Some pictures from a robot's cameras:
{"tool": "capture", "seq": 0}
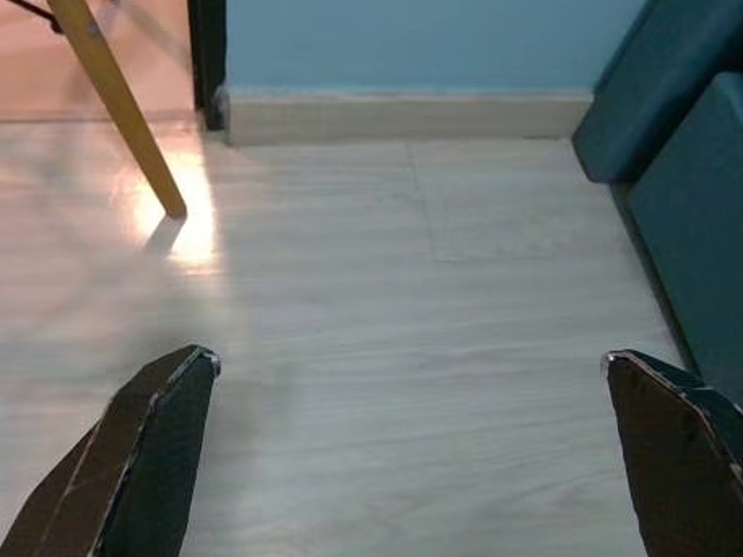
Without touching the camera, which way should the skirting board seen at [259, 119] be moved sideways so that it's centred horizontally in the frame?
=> right
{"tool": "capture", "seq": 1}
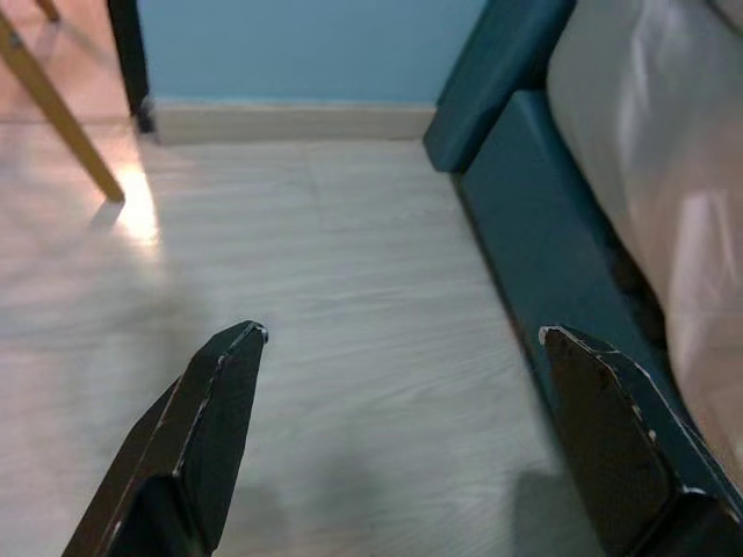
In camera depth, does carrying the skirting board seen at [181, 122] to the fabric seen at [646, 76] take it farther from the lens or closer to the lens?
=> closer
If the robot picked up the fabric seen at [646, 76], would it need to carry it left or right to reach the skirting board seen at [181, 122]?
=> left
